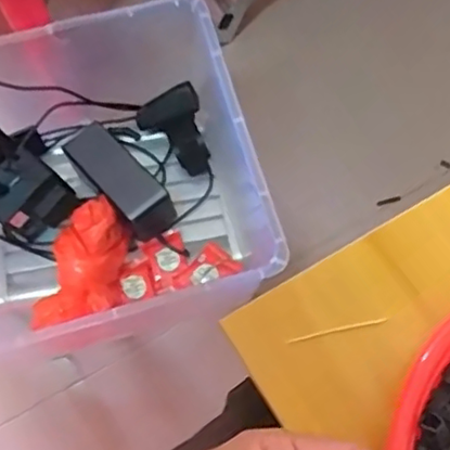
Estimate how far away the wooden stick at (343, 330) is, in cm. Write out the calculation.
Edge pixels: (287, 341), (387, 319)
True span ≈ 5.9 cm
Span in pixels = √((387 − 287)² + (341 − 319)²) = 102 px
Focal length ≈ 670 px
Depth = focal length × true span / span in pixels = 670 × 5.9 / 102 = 38.8 cm
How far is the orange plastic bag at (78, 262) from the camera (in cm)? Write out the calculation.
Edge pixels: (103, 195), (62, 323)
True span ≈ 13.0 cm
Span in pixels = √((103 − 62)² + (323 − 195)²) = 134 px
Depth = focal length × true span / span in pixels = 670 × 13.0 / 134 = 65.0 cm
